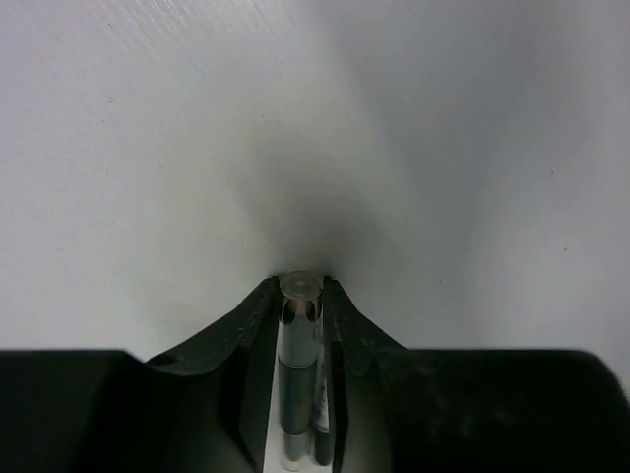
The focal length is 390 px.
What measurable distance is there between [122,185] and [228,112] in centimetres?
4.6

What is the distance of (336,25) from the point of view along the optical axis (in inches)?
3.90

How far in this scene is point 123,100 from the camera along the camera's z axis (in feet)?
0.365

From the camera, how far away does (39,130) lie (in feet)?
0.384

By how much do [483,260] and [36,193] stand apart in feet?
0.517

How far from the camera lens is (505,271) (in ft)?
0.467

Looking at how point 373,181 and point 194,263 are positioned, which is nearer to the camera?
point 373,181

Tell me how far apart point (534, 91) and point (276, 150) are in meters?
0.075

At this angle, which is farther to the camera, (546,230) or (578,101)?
(546,230)

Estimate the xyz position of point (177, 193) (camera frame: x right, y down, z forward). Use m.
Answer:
(-0.047, -0.014, 0.128)

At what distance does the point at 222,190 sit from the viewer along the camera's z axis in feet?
0.416

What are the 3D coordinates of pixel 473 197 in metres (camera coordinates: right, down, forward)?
(0.051, -0.013, 0.126)

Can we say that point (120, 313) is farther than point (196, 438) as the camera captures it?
Yes

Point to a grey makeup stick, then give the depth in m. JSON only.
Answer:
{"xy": [298, 365], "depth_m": 0.144}

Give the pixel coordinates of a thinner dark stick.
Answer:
(322, 419)

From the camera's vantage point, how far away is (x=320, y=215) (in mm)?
131

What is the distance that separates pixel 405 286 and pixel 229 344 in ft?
0.268

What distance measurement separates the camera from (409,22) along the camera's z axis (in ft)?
0.322

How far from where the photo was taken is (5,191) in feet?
0.425
